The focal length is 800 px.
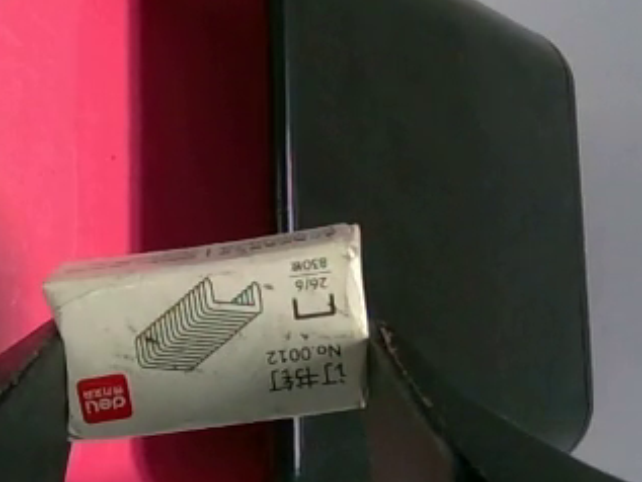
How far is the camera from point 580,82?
1.507 ft

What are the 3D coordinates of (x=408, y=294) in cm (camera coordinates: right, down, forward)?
(2.6, 1.6, 24.1)

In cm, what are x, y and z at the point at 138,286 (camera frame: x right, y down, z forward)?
(-3.1, 0.8, 13.4)

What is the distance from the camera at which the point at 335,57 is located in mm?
226

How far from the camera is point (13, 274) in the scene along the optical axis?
0.19 m

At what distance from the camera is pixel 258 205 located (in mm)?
218

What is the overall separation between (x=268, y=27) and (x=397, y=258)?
0.08 meters

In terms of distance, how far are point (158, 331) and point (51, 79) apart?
0.11 meters

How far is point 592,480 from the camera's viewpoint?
0.08 metres

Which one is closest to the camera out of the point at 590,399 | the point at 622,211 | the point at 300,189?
the point at 300,189

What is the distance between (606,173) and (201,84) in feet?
0.93

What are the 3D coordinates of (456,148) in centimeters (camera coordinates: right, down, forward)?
(4.5, -3.1, 27.2)

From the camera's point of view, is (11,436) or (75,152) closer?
(11,436)

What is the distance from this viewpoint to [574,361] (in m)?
0.33

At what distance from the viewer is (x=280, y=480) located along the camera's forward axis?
0.20m

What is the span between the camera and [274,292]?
0.14 metres

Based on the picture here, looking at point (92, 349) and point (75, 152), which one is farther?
point (75, 152)

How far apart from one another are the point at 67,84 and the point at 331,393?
12.5 centimetres

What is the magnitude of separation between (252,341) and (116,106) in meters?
0.12

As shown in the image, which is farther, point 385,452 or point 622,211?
point 622,211

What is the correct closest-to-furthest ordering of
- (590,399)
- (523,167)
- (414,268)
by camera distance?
1. (414,268)
2. (523,167)
3. (590,399)

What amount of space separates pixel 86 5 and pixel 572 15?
1.076 ft

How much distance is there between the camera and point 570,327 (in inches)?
12.89
